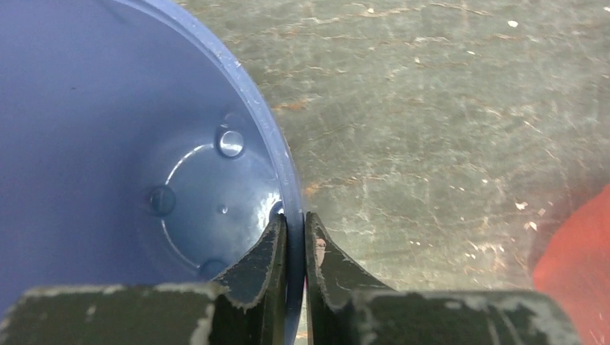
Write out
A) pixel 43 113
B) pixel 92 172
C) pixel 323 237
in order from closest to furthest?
pixel 323 237
pixel 43 113
pixel 92 172

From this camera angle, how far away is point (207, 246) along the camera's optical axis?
0.738 ft

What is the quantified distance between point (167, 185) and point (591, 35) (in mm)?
457

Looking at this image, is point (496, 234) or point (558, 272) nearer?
point (558, 272)

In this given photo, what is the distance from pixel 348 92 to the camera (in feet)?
1.32

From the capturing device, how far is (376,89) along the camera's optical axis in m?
0.40

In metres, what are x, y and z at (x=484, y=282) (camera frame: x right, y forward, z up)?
(0.197, 0.379, -0.121)

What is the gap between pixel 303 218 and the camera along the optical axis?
0.13 m

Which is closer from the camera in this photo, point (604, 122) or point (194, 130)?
point (194, 130)

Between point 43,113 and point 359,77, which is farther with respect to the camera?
point 359,77

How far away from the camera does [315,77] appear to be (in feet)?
1.34

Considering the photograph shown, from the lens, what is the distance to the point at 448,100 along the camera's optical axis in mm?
391

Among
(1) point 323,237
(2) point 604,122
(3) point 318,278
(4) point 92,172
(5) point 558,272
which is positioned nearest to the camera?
(3) point 318,278

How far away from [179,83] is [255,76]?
0.771 feet

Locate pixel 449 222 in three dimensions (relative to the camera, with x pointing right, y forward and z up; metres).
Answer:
(0.160, 0.385, -0.055)

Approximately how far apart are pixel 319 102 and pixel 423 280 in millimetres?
233

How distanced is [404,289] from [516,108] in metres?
0.23

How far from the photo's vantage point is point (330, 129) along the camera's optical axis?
40.3 cm

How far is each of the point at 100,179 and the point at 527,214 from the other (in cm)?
40.6

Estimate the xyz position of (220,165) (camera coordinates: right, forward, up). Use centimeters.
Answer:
(-5.5, 22.5, 0.5)

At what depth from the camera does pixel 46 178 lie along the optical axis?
7.80 inches

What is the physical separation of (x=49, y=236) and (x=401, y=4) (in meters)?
0.40

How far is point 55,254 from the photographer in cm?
20.2
